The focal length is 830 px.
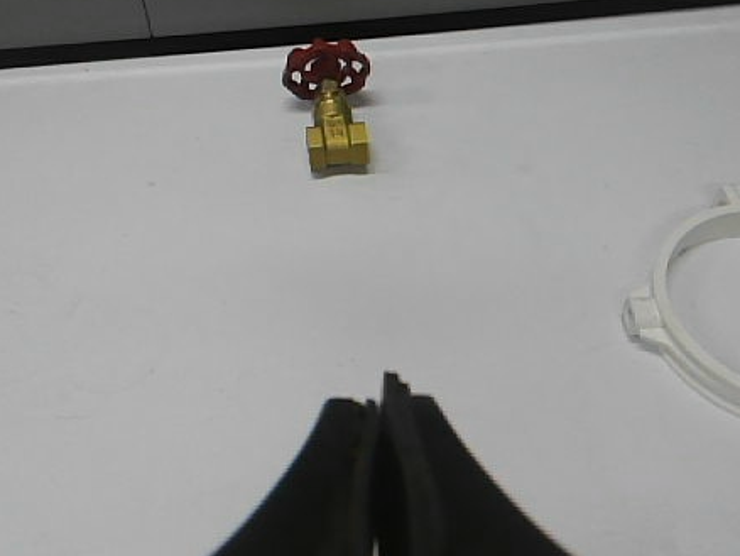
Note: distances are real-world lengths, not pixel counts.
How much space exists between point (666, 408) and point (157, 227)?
10.74 inches

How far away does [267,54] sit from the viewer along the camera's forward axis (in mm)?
539

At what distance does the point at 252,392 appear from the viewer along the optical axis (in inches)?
15.17

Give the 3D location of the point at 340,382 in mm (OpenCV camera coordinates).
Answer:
(-14, 49, 388)

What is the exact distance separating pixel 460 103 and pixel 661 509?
267 millimetres

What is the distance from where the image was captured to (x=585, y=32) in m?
0.548

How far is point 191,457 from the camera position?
0.366 meters

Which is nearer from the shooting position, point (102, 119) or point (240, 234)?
point (240, 234)

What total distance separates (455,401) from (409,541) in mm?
301

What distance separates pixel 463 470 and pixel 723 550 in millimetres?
285

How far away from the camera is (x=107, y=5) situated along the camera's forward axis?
1.677 feet

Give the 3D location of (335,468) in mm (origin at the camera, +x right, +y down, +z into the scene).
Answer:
(-4, 23, 99)

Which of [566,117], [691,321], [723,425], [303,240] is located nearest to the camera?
[723,425]

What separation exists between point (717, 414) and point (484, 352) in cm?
10.7

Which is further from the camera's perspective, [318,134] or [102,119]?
[102,119]

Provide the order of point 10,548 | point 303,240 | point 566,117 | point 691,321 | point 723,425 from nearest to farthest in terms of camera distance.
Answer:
point 10,548 → point 723,425 → point 691,321 → point 303,240 → point 566,117

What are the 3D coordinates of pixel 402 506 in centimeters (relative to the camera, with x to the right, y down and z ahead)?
(0.4, 2.6, 9.5)

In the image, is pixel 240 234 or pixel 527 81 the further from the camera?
pixel 527 81

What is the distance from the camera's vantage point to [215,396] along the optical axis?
0.384m

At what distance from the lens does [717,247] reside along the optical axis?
1.431 feet

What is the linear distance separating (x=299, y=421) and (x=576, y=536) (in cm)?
12.8

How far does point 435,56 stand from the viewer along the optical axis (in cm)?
53.6

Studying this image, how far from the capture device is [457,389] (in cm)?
38.5
